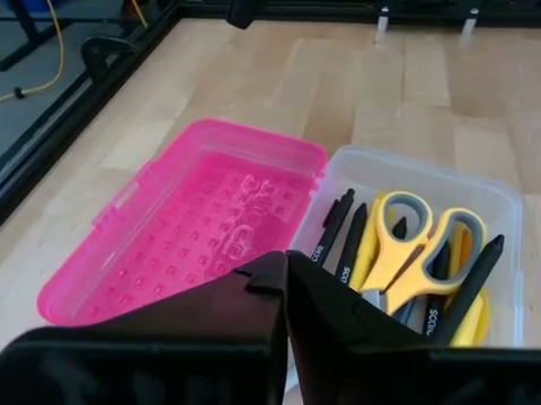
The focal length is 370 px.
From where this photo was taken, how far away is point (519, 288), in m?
Roughly 0.229 m.

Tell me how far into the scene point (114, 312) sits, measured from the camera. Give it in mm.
249 mm, roughly.

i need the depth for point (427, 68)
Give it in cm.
I'd say 44.8 cm.

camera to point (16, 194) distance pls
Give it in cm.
I'd estimate 32.1 cm.

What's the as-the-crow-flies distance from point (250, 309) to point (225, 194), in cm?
Around 26.5 cm, point to point.

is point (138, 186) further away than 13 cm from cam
Yes.

